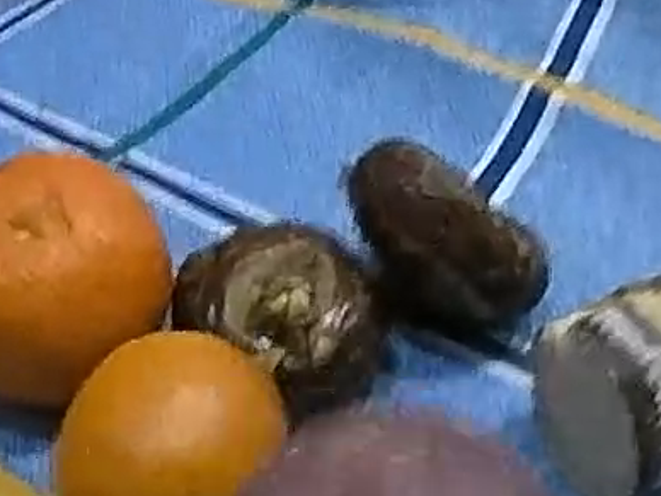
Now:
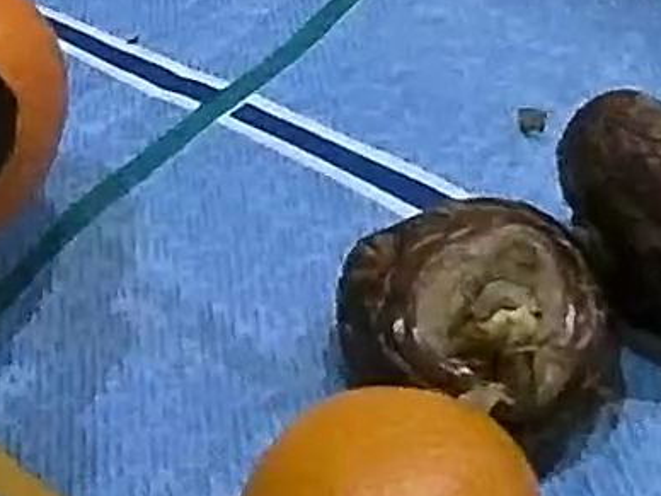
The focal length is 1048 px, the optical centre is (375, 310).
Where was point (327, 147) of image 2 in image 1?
[187, 192]
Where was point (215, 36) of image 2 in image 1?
[107, 104]
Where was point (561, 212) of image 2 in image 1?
[350, 234]
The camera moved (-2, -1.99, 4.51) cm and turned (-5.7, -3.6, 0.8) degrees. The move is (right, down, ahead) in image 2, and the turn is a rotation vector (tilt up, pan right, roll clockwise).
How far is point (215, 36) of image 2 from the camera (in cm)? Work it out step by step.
Match in image 1: (107, 104)
Lens distortion: too large to triangulate
Depth ≈ 20.5 cm
